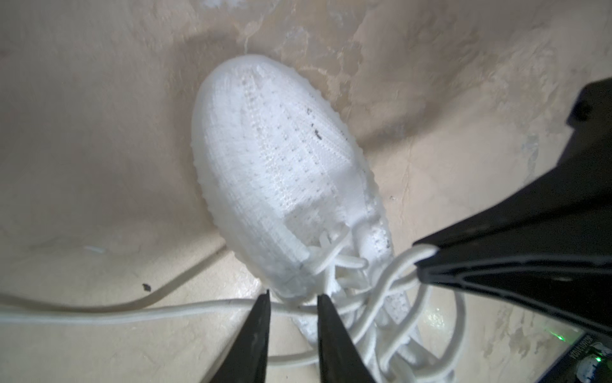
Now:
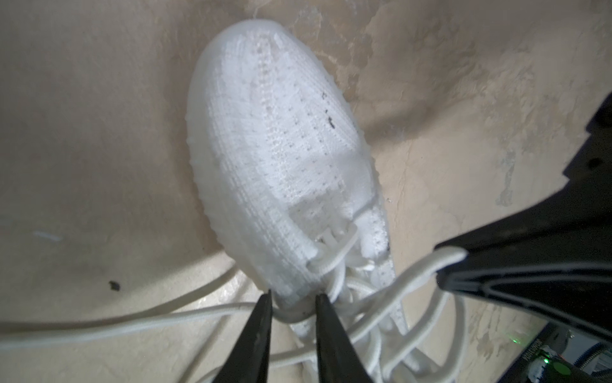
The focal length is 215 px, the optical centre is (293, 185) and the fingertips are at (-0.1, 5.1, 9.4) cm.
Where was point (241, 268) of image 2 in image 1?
[248, 269]
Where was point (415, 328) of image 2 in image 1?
[405, 321]
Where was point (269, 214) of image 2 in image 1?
[262, 223]
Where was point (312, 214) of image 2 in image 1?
[309, 219]
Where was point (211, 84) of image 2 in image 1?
[205, 117]
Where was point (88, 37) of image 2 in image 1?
[111, 88]
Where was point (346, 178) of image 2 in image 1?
[338, 184]
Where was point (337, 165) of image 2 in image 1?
[327, 172]
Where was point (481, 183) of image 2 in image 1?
[498, 172]
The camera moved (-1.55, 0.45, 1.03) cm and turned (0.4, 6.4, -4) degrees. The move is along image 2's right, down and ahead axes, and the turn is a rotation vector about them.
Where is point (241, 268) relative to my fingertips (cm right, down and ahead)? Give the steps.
Same point in image 1: (248, 269)
Lens distortion: small
Without the rotation = (248, 269) rotated by (-0.4, -6.4, 4) degrees = (216, 269)
Parallax in x = 216 - 241 = -25 px
Pixels from centre = 216 - 293 = -77 px
Depth = (focal length * move right - pixels from centre * move ahead) / parallax = (215 * (-1.55) - (-77) * 1.03) / (-25) = (-333.25 - (-79.31)) / (-25) = -253.94 / (-25) = 10.2 cm
Right of the camera ≈ -2.5 cm
Down from the camera ≈ 3.7 cm
Offset = (right, down, depth) - fingertips = (-2.5, 3.7, 10.2) - (-0.1, 5.1, 9.4) = (-2.4, -1.4, 0.8) cm
Would the fingertips close on that exact spot? maybe
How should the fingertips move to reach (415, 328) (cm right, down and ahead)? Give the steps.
Same point in image 1: (405, 321)
Lens distortion: small
Without the rotation = (405, 321) rotated by (-0.4, -6.4, 4) degrees = (367, 323)
Parallax in x = 367 - 415 = -48 px
Pixels from centre = 367 - 293 = 74 px
Depth = (focal length * move right - pixels from centre * move ahead) / parallax = (215 * (-1.55) - 74 * 1.03) / (-48) = (-333.25 - 76.22) / (-48) = -409.47 / (-48) = 8.5 cm
Right of the camera ≈ 4.9 cm
Down from the camera ≈ 5.4 cm
Offset = (right, down, depth) - fingertips = (4.9, 5.4, 8.5) - (-0.1, 5.1, 9.4) = (5.0, 0.3, -0.9) cm
Would the fingertips close on that exact spot? maybe
